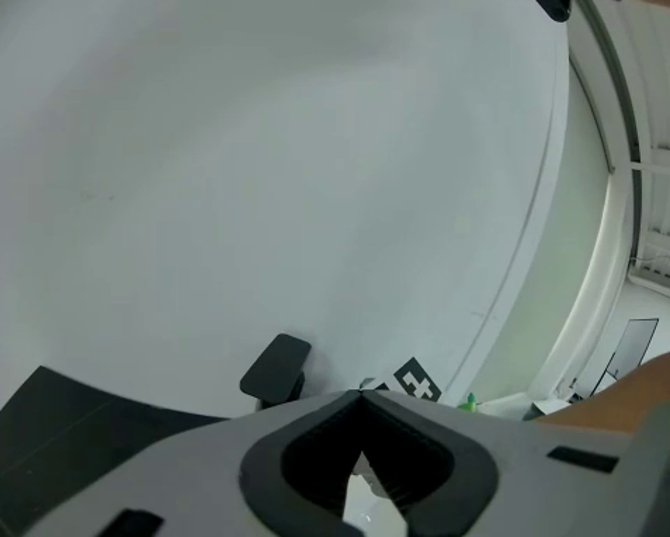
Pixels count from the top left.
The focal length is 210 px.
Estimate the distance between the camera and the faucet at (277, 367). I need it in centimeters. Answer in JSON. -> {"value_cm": 18.4}
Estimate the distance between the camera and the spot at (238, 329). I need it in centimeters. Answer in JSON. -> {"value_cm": 24.3}
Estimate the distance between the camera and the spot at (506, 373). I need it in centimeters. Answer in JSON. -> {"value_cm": 82.9}
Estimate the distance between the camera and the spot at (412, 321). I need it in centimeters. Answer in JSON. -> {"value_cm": 31.4}
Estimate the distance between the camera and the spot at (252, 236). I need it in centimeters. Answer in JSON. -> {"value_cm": 22.4}
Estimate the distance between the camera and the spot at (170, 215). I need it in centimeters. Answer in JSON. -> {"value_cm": 19.5}
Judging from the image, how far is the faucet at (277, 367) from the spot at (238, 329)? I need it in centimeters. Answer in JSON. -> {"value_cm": 8.8}
